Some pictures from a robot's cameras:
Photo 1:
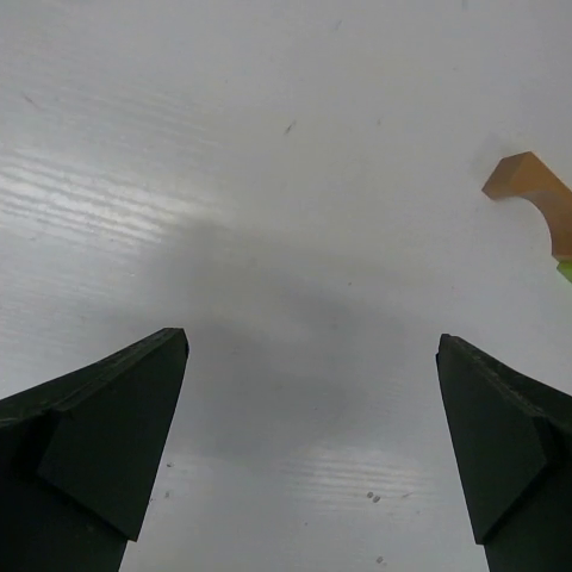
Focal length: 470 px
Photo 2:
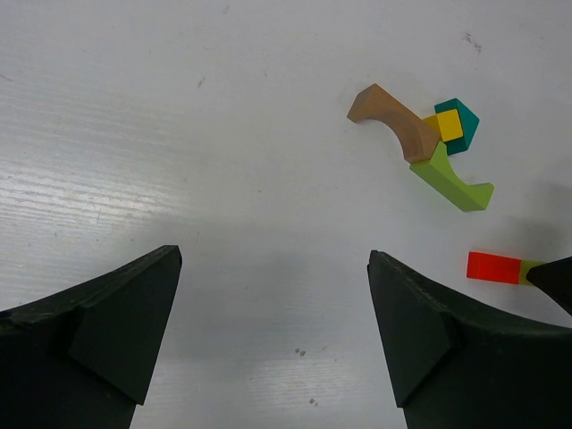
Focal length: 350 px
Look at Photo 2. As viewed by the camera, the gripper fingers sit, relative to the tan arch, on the left.
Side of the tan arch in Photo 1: right.
